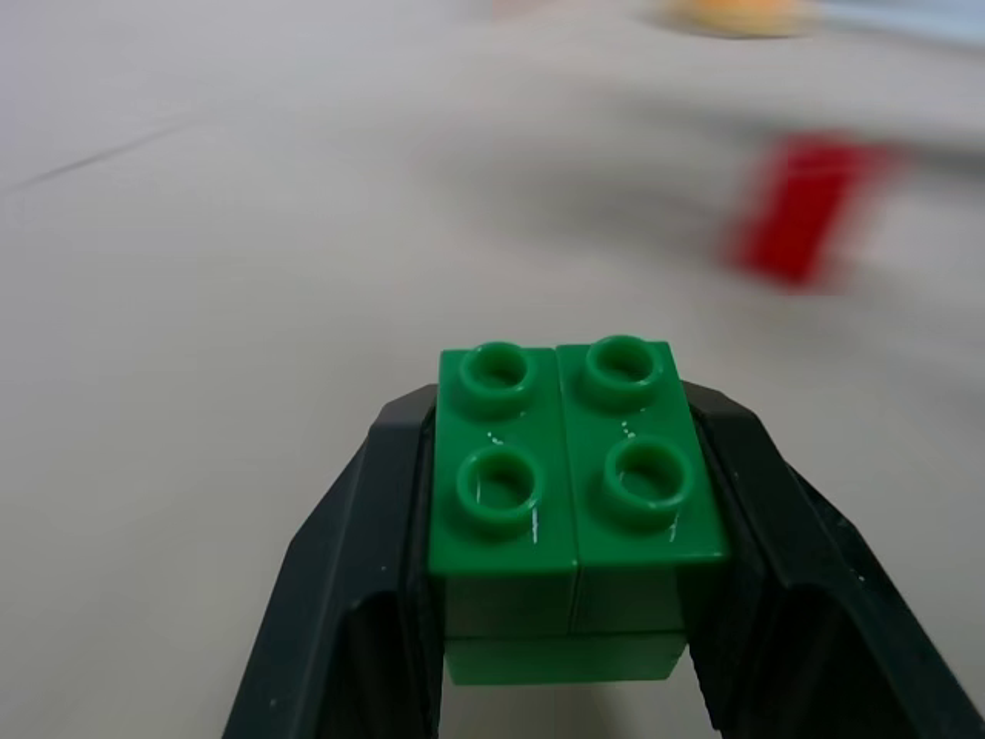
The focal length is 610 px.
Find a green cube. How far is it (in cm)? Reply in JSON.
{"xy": [504, 555], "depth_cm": 6.3}
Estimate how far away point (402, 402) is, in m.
0.082
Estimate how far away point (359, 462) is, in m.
0.072
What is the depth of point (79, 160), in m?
0.241
